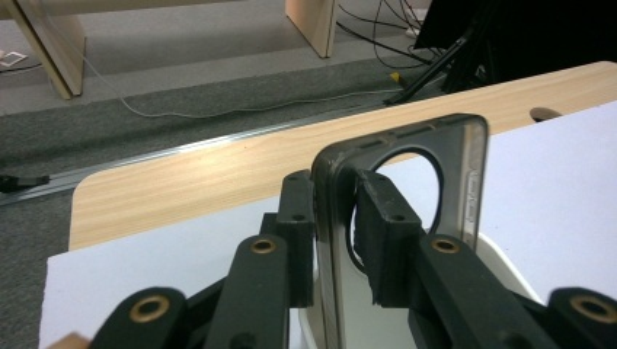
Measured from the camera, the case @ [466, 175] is 11.5 cm away.
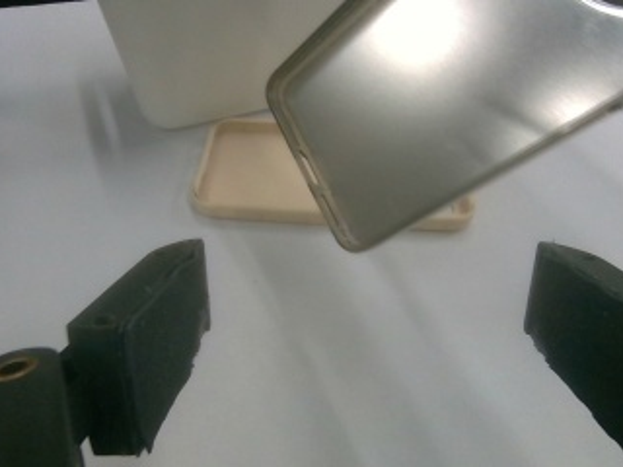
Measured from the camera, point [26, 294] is 21.5 cm away.
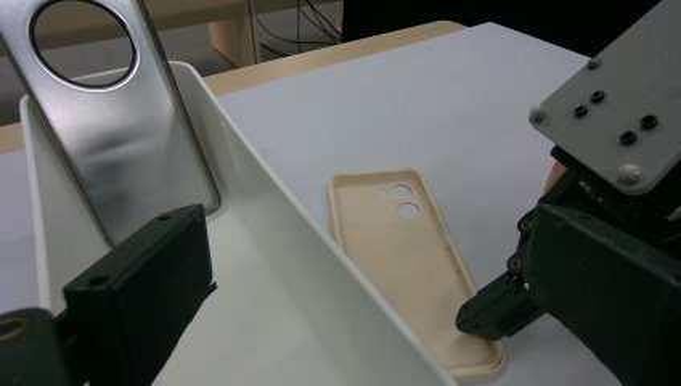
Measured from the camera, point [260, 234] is 22.6 cm away.
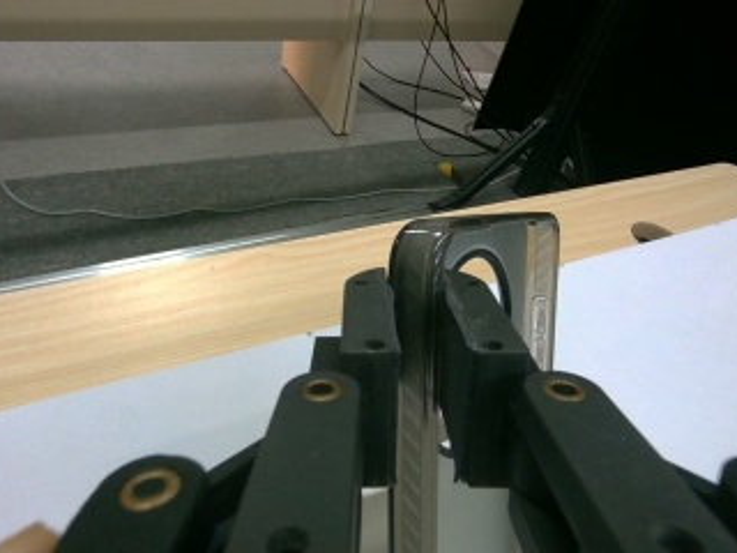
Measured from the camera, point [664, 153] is 122.7 cm away.
